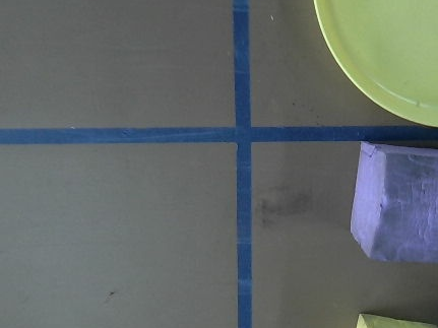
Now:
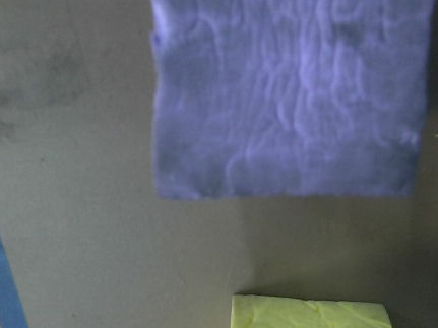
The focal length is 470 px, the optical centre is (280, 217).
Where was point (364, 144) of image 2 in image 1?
out of view
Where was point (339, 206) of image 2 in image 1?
[418, 271]
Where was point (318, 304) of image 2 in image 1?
[403, 321]
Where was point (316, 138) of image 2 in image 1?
[431, 242]
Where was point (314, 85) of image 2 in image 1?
[432, 224]
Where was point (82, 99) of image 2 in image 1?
[307, 212]
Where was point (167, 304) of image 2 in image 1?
[325, 316]
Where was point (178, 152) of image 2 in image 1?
[381, 243]
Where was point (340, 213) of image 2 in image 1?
[418, 274]
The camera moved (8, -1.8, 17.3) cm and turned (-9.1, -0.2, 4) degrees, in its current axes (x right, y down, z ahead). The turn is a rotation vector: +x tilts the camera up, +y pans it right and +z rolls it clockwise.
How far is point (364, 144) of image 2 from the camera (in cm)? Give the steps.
In image 1: out of view, so can't triangulate
Estimated depth ≈ 10.0 cm
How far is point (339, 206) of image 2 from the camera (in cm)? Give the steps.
In image 1: (418, 271)
Lens distortion: small
Without the rotation = (418, 271) rotated by (9.1, 0.2, -4) degrees = (420, 186)
Disparity in x = 420 - 339 = 81 px
Pixels from centre = 420 - 280 = 140 px
Depth = (focal length * move right - pixels from centre * move ahead) / disparity = (470 * 8 - 140 * 17.3) / 81 = (3760 - 2422) / 81 = 1338 / 81 = 16.5 cm
